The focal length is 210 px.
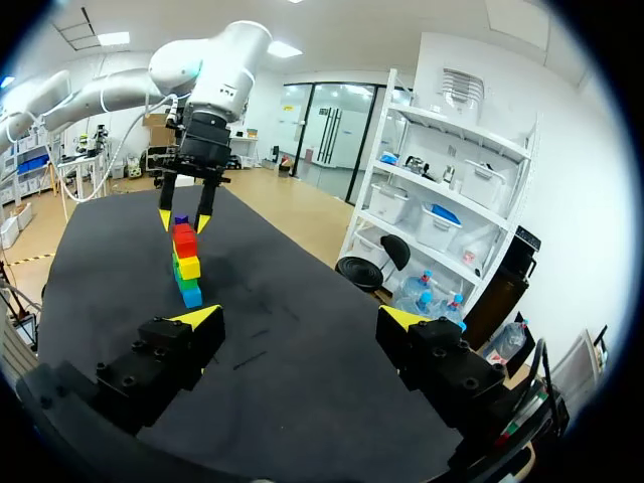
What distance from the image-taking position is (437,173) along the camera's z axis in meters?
1.48

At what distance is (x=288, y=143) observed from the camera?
4.44 m

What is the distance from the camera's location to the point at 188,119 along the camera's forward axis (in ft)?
0.83

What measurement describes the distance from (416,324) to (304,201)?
10.572ft

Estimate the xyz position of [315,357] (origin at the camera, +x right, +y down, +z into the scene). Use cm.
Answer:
(1.1, 19.2, 29.2)

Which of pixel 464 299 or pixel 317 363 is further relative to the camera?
pixel 464 299

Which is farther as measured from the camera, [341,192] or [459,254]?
[341,192]

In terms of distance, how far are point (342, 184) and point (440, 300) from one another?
112.42 inches

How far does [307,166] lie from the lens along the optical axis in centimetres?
412.9

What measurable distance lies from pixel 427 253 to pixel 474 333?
792mm

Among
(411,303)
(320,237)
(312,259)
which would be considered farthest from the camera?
(320,237)

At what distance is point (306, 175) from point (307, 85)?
2.04m

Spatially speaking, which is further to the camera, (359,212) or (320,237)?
(320,237)

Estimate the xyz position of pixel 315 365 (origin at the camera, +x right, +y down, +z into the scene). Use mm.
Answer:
(10, 198, 278)

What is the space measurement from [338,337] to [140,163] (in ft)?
14.50

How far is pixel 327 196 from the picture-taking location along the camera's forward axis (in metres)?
3.77

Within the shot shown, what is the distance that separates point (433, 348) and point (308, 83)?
4806 millimetres

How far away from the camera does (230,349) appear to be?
269mm

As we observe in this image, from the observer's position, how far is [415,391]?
24.4cm

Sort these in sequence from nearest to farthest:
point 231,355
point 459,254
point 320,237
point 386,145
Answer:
1. point 231,355
2. point 459,254
3. point 320,237
4. point 386,145

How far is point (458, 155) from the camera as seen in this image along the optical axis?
51.73 inches

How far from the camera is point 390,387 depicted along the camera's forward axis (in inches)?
9.94

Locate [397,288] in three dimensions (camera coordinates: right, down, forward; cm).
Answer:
(57.1, 34.2, 125.0)
